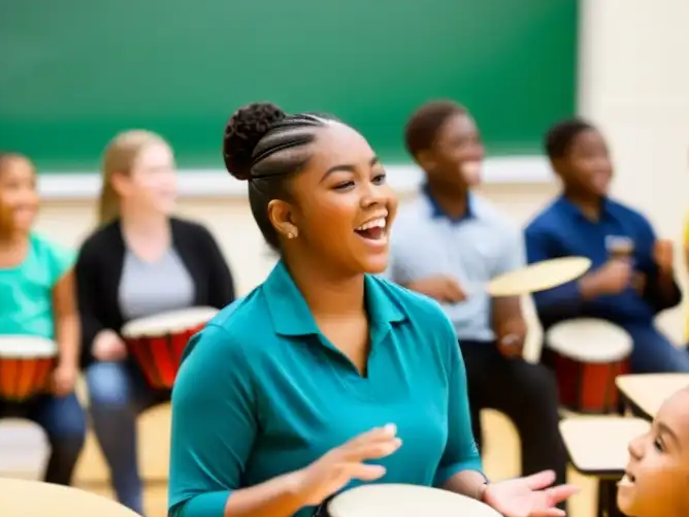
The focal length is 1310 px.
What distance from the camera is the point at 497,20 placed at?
5286 mm

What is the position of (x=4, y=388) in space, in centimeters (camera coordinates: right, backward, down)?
(-96, -365, 37)

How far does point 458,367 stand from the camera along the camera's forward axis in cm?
195

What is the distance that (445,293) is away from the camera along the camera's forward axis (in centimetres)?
349

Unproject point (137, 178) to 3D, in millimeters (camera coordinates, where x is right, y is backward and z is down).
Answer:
(-634, -4002, -246)

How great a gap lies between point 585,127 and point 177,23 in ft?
5.86

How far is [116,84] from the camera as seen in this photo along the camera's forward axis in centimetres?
511

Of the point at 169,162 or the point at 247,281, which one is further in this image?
the point at 247,281

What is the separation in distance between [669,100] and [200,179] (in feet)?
6.41

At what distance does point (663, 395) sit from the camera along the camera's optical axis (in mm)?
2661

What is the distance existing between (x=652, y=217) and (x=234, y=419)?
3.97 m

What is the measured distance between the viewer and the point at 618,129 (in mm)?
5388

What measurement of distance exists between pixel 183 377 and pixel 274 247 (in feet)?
0.84

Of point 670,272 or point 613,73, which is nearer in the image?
point 670,272

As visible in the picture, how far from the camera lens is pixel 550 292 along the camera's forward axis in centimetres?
382

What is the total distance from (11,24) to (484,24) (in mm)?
1852

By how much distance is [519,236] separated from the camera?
3.72 metres

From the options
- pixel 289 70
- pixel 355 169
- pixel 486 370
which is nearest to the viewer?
pixel 355 169

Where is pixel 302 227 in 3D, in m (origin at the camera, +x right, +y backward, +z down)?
(-0.06, -1.85, -0.04)

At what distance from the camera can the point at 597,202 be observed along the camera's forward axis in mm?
4094

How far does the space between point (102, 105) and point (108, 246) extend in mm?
1316

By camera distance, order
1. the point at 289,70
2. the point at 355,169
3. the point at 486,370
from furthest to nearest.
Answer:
the point at 289,70, the point at 486,370, the point at 355,169

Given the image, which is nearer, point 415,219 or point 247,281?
point 415,219
